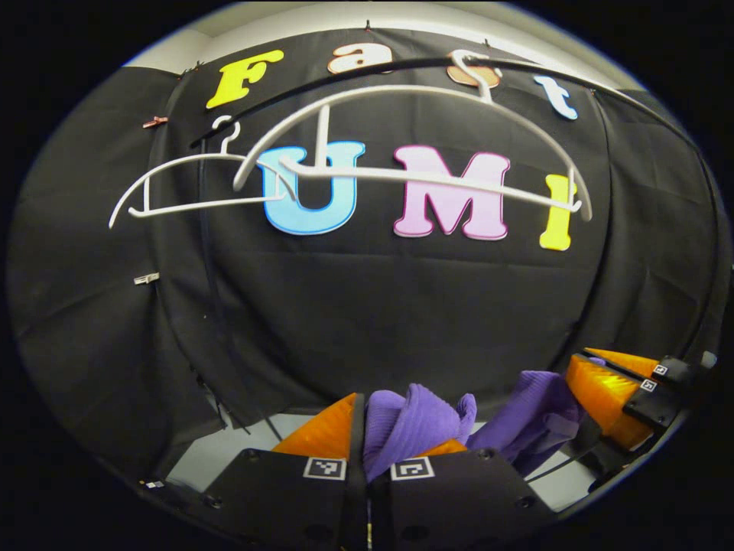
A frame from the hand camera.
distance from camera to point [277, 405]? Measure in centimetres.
I'd estimate 92.4 centimetres.

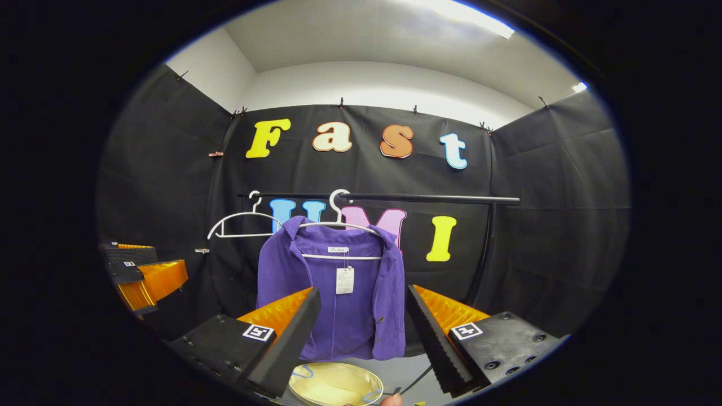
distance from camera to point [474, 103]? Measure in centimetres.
I'd estimate 110.8 centimetres.

